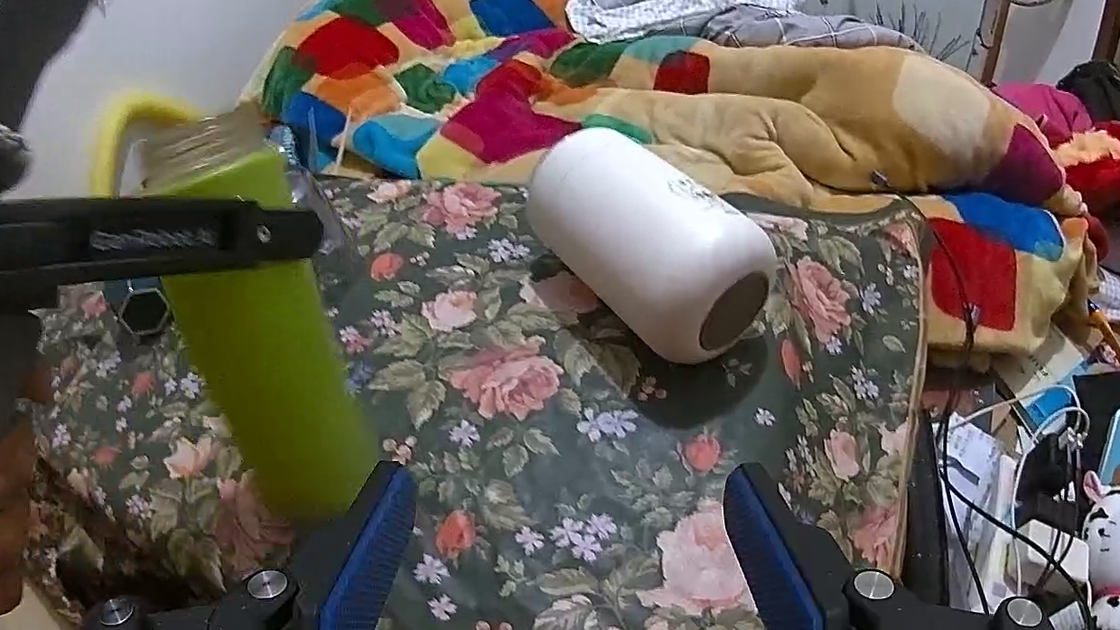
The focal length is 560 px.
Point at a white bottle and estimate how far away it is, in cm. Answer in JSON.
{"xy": [654, 257], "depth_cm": 25.2}
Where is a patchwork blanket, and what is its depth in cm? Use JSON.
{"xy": [491, 80], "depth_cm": 72.2}
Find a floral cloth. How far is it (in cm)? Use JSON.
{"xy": [582, 460], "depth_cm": 26.5}
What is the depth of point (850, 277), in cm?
37.0
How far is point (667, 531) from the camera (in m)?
0.24
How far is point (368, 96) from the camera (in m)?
0.71
